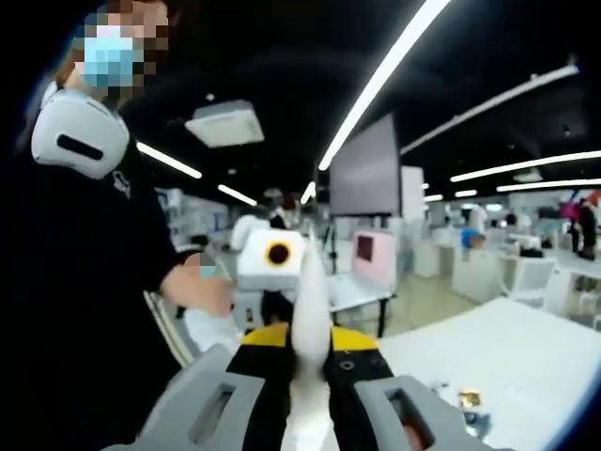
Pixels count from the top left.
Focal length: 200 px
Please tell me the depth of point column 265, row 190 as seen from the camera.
About 512cm.
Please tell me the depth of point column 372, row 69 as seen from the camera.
About 155cm.
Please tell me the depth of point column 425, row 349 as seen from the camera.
About 50cm.
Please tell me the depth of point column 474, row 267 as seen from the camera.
About 194cm.
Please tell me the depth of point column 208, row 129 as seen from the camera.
About 211cm.
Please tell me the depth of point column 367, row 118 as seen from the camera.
About 272cm.
